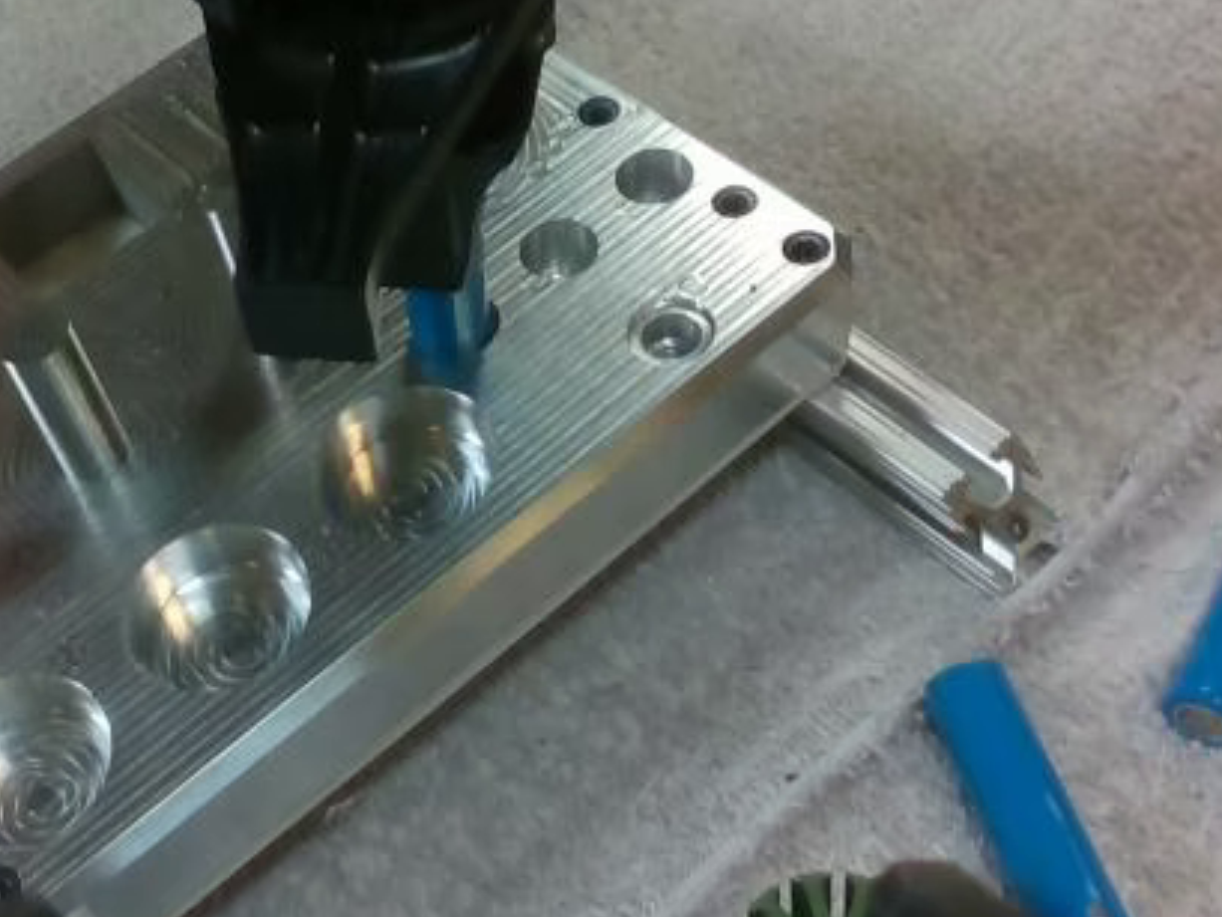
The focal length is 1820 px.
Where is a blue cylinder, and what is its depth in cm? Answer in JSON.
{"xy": [1050, 870], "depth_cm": 36.1}
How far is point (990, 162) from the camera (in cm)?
49.2
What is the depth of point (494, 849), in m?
0.401
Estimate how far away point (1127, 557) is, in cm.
41.5
